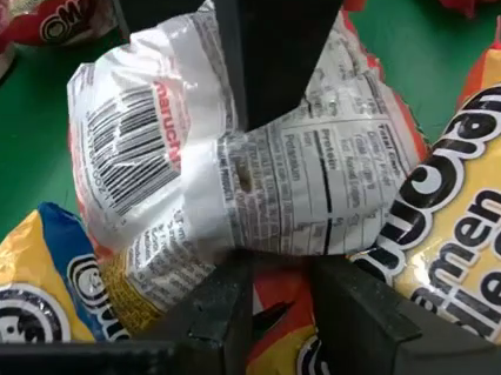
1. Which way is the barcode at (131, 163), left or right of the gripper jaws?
From what I can see, left.
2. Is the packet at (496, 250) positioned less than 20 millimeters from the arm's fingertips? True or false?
false
